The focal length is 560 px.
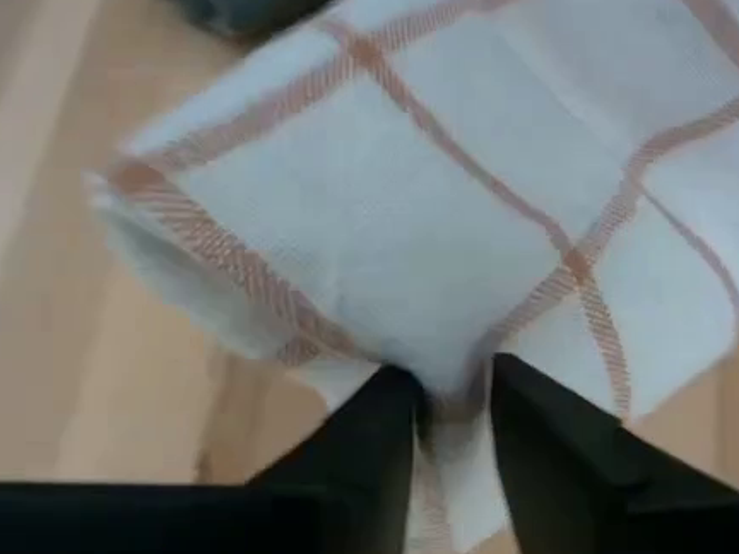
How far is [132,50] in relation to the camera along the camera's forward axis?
0.768 feet

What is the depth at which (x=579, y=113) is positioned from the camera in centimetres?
14.1

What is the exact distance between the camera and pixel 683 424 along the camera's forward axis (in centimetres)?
17.9

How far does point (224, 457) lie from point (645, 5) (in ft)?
0.591

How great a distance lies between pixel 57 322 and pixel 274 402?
0.082 metres

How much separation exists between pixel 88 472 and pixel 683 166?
199 mm

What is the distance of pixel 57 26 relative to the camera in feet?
0.780

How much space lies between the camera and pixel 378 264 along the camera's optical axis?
114 mm

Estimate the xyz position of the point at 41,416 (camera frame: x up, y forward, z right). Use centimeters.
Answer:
(-4.6, 18.3, -10.7)

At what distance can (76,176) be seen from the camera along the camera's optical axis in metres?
0.214

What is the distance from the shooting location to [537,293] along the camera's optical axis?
0.118 meters

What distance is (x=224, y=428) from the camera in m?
0.181

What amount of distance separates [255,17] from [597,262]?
0.172 m

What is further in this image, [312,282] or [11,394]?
[11,394]

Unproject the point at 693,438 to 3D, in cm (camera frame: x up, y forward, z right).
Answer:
(-5.3, 17.7, 10.7)

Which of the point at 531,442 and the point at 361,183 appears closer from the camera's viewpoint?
the point at 531,442

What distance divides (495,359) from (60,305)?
16.3 cm

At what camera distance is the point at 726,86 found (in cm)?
14.6

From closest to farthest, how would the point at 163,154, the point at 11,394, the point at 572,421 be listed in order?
the point at 572,421
the point at 163,154
the point at 11,394

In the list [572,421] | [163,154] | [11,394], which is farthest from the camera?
[11,394]

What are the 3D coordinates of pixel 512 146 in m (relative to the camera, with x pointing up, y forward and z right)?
(0.031, 0.130, 0.034)

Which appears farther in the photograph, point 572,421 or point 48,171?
point 48,171

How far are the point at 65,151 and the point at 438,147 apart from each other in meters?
0.165
